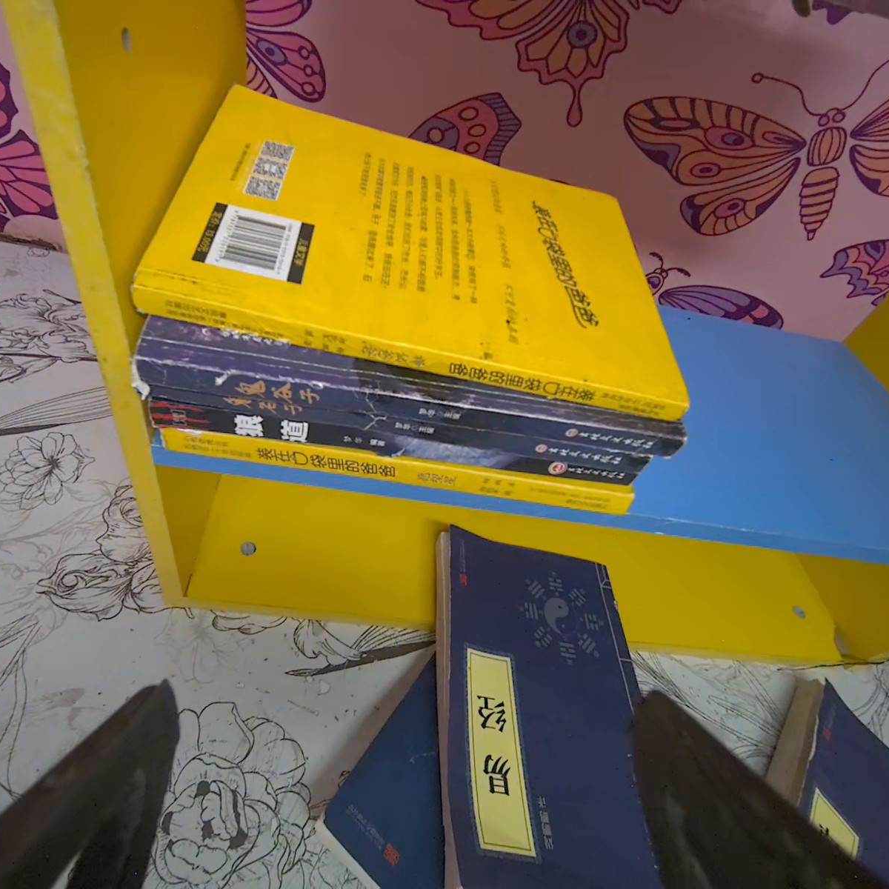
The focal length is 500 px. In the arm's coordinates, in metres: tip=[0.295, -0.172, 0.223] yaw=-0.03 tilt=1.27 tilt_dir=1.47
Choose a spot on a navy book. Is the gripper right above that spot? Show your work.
Navy book: pixel (381, 822)
Where the gripper would land: (306, 875)
Gap right in the picture ≈ 0.032 m
Gap up in the picture ≈ 0.018 m
Picture right, in the arm's axes = (cos(yaw), sin(yaw)) = (cos(-0.03), sin(-0.03)) = (1.000, -0.030)
Picture up, in the arm's axes = (-sin(yaw), cos(yaw)) = (0.030, 1.000)
Move = gap right × picture right + gap up × picture up = 0.032 × (1.000, -0.030) + 0.018 × (0.030, 1.000) = (0.033, 0.017) m
Goal = tip + move = (0.295, -0.172) + (0.033, 0.017) = (0.328, -0.155) m
Length of the move = √(0.033² + 0.017²) = 0.037 m
Lined up (within 0.02 m)? 0.037 ≥ 0.02, so no
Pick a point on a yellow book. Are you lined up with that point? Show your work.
Yellow book: pixel (347, 238)
Where the gripper would land: (306, 875)
Gap right in the picture ≈ -0.026 m, after correcting for the viewing angle (in raw pixels, the point is right of the landing spot)
Gap up in the picture ≈ 0.159 m
Picture right, in the arm's axes = (cos(yaw), sin(yaw)) = (cos(-0.03), sin(-0.03)) = (1.000, -0.030)
Picture up, in the arm's axes = (-sin(yaw), cos(yaw)) = (0.030, 1.000)
Move = gap right × picture right + gap up × picture up = -0.026 × (1.000, -0.030) + 0.159 × (0.030, 1.000) = (-0.021, 0.160) m
Goal = tip + move = (0.295, -0.172) + (-0.021, 0.160) = (0.274, -0.012) m
Length of the move = √((-0.021)² + 0.160²) = 0.161 m
Lined up (within 0.02 m)? 0.161 ≥ 0.02, so no
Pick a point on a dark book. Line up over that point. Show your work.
Dark book: pixel (189, 356)
Where the gripper would land: (306, 875)
Gap right in the picture ≈ -0.070 m
Gap up in the picture ≈ 0.102 m
Picture right, in the arm's axes = (cos(yaw), sin(yaw)) = (cos(-0.03), sin(-0.03)) = (1.000, -0.030)
Picture up, in the arm's axes = (-sin(yaw), cos(yaw)) = (0.030, 1.000)
Move = gap right × picture right + gap up × picture up = -0.070 × (1.000, -0.030) + 0.102 × (0.030, 1.000) = (-0.067, 0.104) m
Goal = tip + move = (0.295, -0.172) + (-0.067, 0.104) = (0.228, -0.068) m
Length of the move = √((-0.067)² + 0.104²) = 0.124 m
Lined up before moving (within 0.02 m)? 0.124 ≥ 0.02, so no
